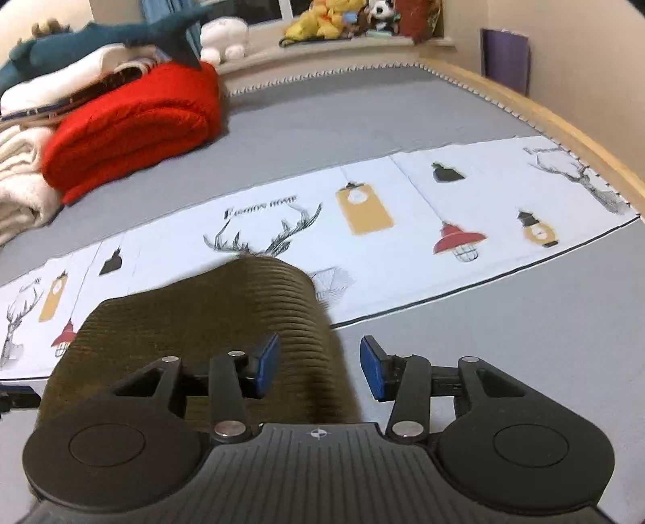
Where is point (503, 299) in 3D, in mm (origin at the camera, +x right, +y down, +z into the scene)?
(210, 35, 303)

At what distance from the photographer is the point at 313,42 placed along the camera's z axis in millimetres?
1045

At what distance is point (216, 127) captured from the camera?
2.498 feet

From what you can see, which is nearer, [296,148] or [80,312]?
[80,312]

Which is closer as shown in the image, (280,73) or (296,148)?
(296,148)

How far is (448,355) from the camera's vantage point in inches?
10.70

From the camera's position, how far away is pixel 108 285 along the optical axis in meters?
0.44

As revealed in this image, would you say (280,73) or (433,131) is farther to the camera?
(280,73)

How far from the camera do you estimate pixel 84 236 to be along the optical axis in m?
0.58

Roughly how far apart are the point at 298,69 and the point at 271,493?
4.464ft

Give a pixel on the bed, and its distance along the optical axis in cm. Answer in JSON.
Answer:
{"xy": [363, 113], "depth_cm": 72.9}

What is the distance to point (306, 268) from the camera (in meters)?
0.40

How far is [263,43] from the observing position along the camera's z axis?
124.5 cm

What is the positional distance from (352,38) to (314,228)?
1137mm

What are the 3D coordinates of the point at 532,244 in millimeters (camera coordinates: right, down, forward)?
(294, -35, 346)

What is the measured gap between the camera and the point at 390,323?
31.2 cm

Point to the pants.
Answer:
(210, 322)

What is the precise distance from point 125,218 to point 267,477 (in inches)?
28.02

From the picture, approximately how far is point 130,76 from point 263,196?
660 mm
